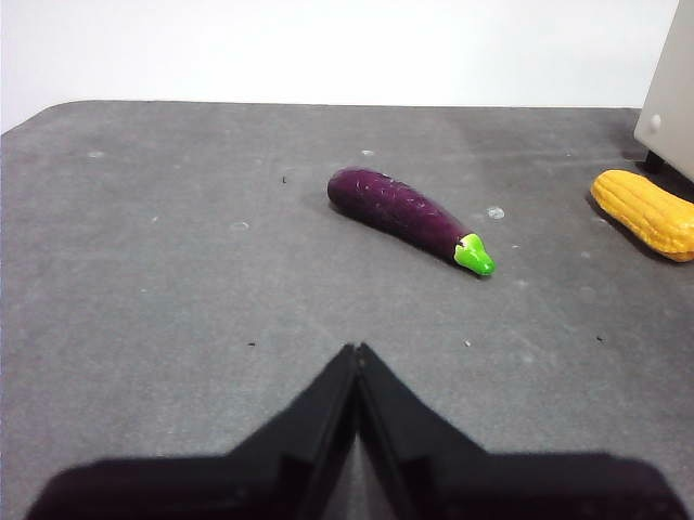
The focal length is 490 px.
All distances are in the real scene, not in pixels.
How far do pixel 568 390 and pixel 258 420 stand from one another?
171mm

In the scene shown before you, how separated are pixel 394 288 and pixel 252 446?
0.901 ft

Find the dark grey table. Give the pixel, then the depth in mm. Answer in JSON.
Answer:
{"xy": [162, 270], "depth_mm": 362}

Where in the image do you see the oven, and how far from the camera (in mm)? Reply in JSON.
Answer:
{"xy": [675, 114], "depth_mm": 488}

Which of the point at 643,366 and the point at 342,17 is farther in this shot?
the point at 342,17

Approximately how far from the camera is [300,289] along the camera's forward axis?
0.347 meters

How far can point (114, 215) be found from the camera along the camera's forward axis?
0.429 meters

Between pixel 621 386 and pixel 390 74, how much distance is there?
557mm

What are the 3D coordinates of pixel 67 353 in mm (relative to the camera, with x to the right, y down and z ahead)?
(-167, 54, 288)

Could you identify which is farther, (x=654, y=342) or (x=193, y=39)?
(x=193, y=39)

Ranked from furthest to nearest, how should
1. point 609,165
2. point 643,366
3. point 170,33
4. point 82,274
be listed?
point 170,33
point 609,165
point 82,274
point 643,366

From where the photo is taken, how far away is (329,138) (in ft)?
1.994

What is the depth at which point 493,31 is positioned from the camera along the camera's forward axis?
0.686 meters

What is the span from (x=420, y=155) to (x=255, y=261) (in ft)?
0.898

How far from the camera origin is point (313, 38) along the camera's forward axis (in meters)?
0.677

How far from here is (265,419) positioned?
0.254 metres

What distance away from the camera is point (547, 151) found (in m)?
0.587

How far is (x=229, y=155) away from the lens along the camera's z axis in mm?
550

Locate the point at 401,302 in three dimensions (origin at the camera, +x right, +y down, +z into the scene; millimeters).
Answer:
(32, 29, 339)
